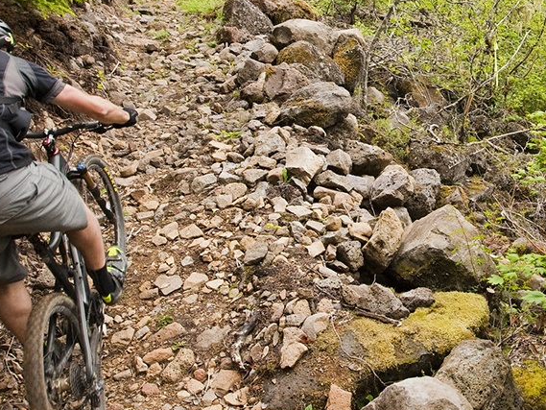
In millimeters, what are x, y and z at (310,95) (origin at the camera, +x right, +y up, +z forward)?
(502, 1386, 7027)

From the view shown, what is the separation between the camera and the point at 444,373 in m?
3.62

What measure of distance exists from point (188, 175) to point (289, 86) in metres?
1.81

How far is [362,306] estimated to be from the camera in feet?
15.1

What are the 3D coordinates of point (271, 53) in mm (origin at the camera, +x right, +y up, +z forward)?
(18, 2258, 8322)

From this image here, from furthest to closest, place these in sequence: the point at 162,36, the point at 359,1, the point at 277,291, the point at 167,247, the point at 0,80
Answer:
1. the point at 359,1
2. the point at 162,36
3. the point at 167,247
4. the point at 277,291
5. the point at 0,80

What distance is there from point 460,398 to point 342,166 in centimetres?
342

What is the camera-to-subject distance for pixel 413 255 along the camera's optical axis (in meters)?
4.89

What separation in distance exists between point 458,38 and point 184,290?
21.1 feet

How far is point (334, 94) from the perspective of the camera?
6.99m

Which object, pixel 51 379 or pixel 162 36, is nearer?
pixel 51 379

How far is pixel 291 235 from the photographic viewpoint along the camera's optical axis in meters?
5.29

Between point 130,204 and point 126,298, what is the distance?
4.09 feet

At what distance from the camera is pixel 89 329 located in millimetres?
4201

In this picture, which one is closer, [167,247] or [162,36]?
[167,247]

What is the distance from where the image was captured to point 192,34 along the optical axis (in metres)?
9.95

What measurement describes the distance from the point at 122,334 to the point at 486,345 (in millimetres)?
2774

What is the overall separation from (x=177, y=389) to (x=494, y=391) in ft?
7.19

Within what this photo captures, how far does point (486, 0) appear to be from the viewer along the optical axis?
28.1 feet

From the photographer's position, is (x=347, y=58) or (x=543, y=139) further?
(x=347, y=58)

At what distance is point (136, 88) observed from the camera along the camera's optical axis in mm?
8068

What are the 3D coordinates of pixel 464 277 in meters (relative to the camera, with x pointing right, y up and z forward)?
(1.66, -0.61, 4.75)

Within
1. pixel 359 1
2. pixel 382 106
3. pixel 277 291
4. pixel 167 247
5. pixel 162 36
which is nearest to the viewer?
pixel 277 291
